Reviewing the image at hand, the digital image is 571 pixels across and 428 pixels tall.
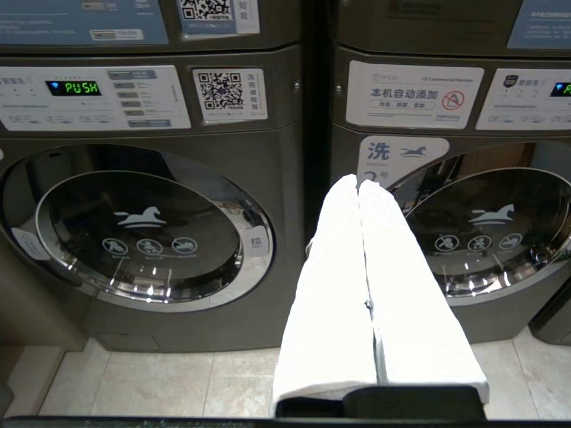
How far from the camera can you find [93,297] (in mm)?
1010

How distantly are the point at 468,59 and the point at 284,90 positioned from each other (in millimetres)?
264

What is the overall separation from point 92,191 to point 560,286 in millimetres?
1161

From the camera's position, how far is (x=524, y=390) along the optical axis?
111.3cm

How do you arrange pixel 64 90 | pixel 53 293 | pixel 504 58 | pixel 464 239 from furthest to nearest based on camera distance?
pixel 53 293
pixel 464 239
pixel 64 90
pixel 504 58

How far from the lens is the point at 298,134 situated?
66.1 centimetres

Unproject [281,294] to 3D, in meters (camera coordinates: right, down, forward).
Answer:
(-0.010, 0.209, 1.014)

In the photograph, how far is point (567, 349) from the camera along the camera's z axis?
118.7cm

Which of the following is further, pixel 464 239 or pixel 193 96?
pixel 464 239

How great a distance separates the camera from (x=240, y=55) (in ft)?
1.772

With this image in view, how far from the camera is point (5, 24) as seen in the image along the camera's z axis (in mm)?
511

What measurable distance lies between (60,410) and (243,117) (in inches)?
42.08

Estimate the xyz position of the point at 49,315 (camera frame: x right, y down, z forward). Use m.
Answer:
(-0.653, 0.282, 1.136)

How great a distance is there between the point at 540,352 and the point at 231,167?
3.869 ft

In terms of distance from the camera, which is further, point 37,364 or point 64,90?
point 37,364

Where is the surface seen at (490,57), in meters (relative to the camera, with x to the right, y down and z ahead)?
(0.281, -0.216, 0.511)

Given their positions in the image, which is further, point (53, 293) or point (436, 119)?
point (53, 293)

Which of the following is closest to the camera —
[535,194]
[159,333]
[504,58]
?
[504,58]

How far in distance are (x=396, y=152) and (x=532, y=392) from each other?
979 millimetres

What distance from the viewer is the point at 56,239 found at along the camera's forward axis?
0.865 meters

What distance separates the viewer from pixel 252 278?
0.940 meters

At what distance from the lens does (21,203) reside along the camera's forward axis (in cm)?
77.6

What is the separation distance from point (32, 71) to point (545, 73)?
2.327ft
